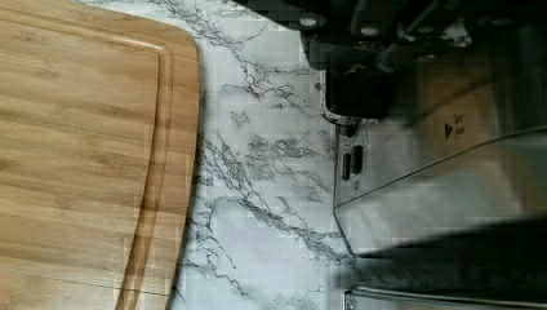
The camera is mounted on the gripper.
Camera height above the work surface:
25.9 centimeters.
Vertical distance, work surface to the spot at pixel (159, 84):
1.8 centimeters.
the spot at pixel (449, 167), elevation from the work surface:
13.9 centimeters.
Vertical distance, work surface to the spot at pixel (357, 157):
6.5 centimeters.
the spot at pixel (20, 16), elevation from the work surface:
1.8 centimeters.
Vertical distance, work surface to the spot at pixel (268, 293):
0.0 centimeters.
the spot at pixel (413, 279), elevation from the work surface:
0.0 centimeters.
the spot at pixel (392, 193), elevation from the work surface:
10.0 centimeters.
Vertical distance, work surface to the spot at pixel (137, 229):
1.8 centimeters.
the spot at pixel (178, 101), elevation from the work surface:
1.8 centimeters.
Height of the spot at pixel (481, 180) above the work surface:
14.7 centimeters.
